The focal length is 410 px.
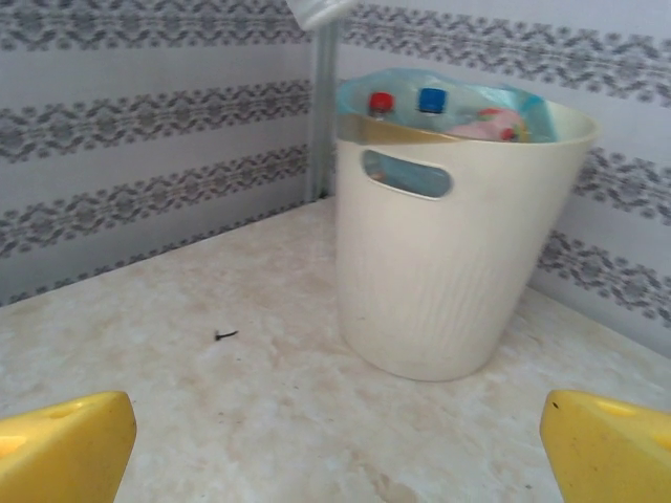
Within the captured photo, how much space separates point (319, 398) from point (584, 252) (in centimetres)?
44.4

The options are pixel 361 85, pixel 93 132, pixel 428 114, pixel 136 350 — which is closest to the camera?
pixel 428 114

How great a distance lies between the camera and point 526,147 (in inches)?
12.61

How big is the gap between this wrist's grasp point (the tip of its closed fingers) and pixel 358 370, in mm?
425

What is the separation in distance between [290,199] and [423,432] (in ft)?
2.050

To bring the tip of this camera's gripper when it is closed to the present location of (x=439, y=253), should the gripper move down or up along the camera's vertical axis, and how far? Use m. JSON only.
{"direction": "up", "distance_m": 0.038}

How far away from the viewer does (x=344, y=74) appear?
81.3 cm

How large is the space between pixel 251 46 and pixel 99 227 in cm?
39.7

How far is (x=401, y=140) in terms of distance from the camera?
1.119ft

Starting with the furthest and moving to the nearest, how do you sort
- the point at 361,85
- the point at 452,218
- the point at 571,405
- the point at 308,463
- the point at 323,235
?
1. the point at 323,235
2. the point at 361,85
3. the point at 308,463
4. the point at 452,218
5. the point at 571,405

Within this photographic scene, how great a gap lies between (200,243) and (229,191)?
0.462ft

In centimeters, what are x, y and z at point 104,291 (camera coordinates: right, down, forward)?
(-33.6, 5.2, 59.4)

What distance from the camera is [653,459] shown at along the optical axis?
63 millimetres

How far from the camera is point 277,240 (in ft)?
2.441

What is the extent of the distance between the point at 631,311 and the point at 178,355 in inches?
24.52

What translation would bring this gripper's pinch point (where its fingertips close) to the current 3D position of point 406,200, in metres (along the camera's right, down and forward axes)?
(0.062, -0.084, 0.274)

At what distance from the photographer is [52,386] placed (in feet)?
1.488

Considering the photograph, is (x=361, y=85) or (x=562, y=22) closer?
(x=361, y=85)

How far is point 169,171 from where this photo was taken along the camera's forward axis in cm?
70.4

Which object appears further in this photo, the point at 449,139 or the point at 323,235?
the point at 323,235

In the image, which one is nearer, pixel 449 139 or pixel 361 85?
pixel 449 139

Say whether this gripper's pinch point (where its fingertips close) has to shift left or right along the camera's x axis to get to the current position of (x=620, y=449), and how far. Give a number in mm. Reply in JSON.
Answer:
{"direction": "right", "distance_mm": 48}

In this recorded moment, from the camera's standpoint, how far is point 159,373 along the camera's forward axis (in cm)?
47.9

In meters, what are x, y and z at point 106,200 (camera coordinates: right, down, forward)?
(-0.365, -0.088, 0.651)

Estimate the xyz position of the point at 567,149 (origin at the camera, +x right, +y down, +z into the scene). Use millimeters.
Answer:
(190, -88, 336)

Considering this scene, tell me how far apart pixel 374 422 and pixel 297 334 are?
0.158 metres

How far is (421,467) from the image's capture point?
1.327 ft
